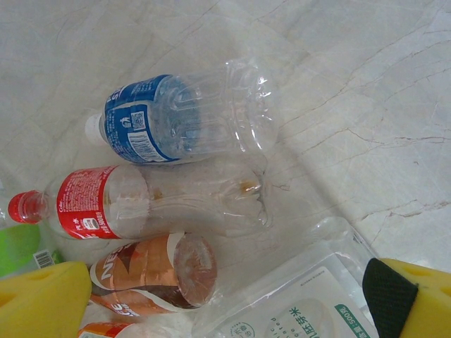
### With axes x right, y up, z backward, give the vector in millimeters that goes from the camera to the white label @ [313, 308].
(58, -87, -172)

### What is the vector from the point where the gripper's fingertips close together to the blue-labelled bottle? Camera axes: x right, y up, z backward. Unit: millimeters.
(-23, 68, -81)

